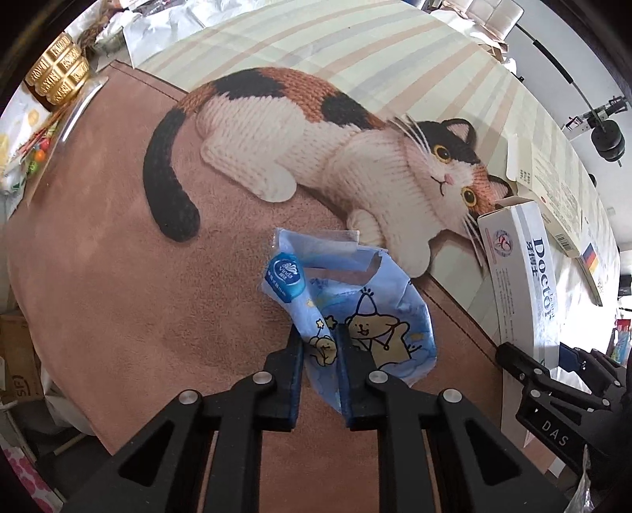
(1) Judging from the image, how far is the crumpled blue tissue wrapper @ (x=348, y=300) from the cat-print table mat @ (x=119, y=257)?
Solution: Roughly 157 mm.
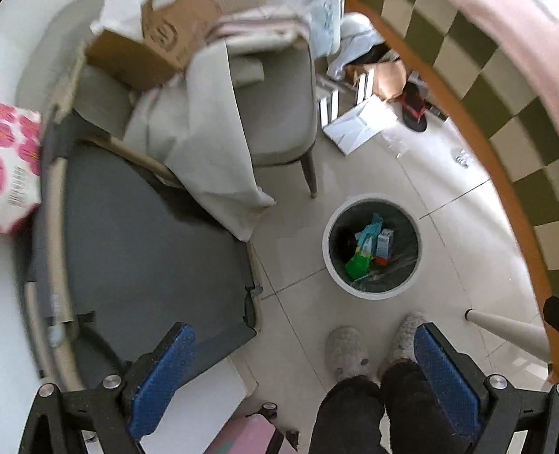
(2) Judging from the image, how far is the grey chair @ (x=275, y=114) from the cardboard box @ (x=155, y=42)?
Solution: Roughly 268 mm.
